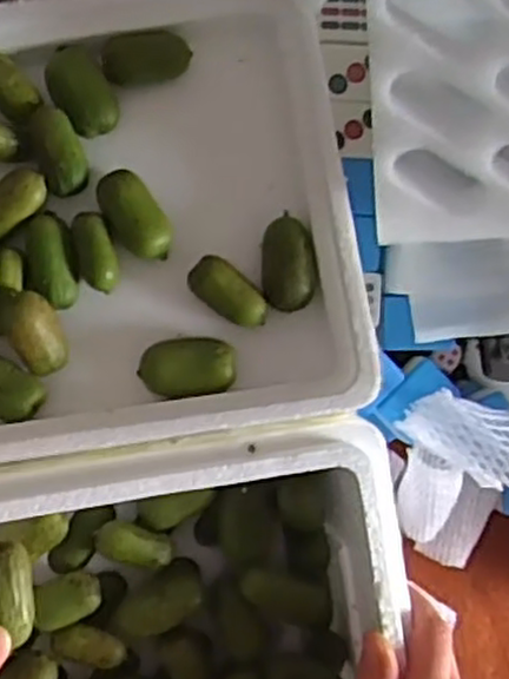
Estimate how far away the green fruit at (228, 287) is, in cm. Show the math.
Opposite edges: (194, 264), (264, 322)
True size ~ 4.7 cm
Size in the image = sqrt((264 - 194)**2 + (322 - 264)**2) = 91 px
Focal length ~ 860 px
Distance = focal length * true size / size in the image = 860 * 4.7 / 91 = 44.4 cm
